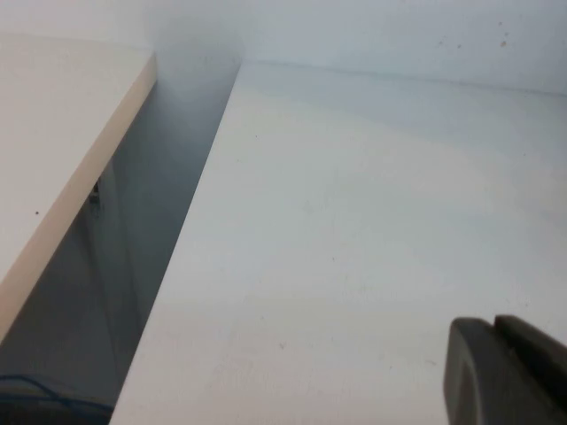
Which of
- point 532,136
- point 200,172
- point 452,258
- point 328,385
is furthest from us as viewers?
point 200,172

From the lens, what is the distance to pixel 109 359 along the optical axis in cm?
90.5

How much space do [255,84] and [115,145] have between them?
161 mm

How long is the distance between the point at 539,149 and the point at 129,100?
15.86 inches

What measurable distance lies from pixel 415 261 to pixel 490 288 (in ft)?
0.165

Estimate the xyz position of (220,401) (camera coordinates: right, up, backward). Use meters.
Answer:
(-0.031, -0.095, -0.279)

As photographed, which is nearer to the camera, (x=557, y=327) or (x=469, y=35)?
(x=557, y=327)

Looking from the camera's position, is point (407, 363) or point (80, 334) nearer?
point (407, 363)

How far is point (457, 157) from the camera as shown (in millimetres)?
486

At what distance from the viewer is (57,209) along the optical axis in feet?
1.311

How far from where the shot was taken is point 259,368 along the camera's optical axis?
29.6 cm

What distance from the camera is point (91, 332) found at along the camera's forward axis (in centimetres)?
86.2

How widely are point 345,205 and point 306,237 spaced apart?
0.168ft

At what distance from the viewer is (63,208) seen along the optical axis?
0.410 metres

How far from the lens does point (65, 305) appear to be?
2.700 feet

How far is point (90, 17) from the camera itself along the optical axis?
0.610 m

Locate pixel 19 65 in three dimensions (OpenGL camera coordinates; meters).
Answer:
(-0.273, 0.161, -0.564)

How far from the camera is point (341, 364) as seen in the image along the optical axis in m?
0.302

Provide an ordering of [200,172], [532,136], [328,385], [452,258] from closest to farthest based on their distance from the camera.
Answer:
[328,385] < [452,258] < [532,136] < [200,172]

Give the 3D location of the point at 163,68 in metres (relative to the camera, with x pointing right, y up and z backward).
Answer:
(-0.138, 0.180, -0.638)

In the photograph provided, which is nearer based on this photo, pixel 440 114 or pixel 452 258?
pixel 452 258

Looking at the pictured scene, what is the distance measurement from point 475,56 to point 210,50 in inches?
11.57

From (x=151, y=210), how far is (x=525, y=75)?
51.5 cm
